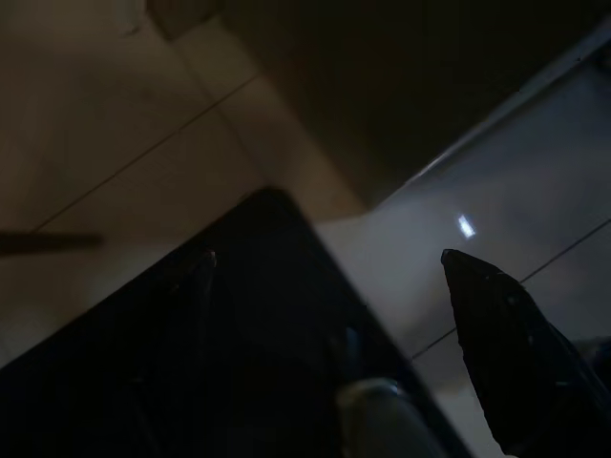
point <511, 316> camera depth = 77 millimeters
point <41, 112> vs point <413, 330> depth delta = 189 millimeters
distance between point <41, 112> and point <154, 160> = 323 millimeters
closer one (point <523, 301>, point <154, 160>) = point <523, 301>
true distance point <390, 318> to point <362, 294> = 59 millimeters
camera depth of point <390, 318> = 621 millimeters
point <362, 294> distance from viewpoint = 628 millimeters
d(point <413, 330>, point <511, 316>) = 573 millimeters
